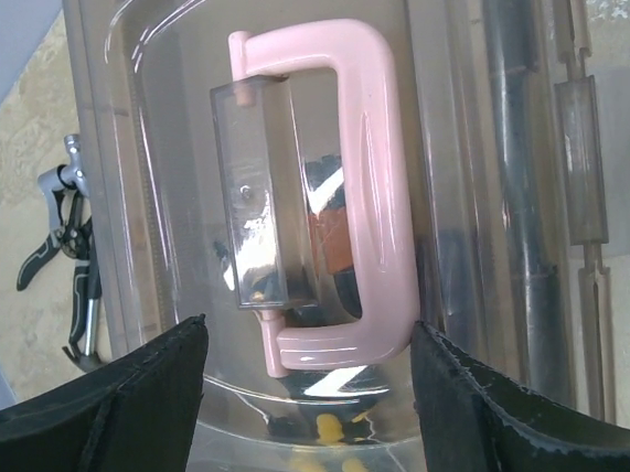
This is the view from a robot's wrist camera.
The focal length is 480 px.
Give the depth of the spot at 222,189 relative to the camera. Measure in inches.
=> roughly 6.8 inches
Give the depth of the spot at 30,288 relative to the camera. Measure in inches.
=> roughly 22.8 inches
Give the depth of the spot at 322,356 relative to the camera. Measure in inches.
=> roughly 6.2 inches
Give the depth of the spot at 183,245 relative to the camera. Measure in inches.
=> roughly 7.6 inches
